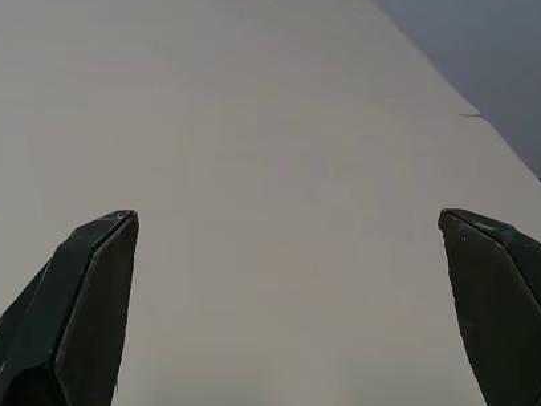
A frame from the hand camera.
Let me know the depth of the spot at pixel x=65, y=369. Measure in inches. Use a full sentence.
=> The range from the camera to the spot at pixel x=65, y=369 is 3.1 inches.
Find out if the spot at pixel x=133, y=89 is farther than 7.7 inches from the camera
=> yes
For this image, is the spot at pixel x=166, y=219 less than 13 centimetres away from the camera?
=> no
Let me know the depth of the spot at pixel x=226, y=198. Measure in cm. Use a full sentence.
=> The estimated depth of the spot at pixel x=226, y=198 from the camera is 29.9 centimetres.
